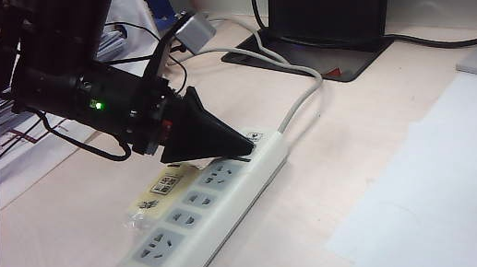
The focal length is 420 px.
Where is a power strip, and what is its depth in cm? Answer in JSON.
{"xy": [166, 263], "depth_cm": 33.2}
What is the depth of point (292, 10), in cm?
66.5
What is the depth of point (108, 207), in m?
0.471
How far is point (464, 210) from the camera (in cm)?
33.3
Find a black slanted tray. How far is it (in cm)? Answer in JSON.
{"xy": [339, 9], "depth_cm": 61.0}
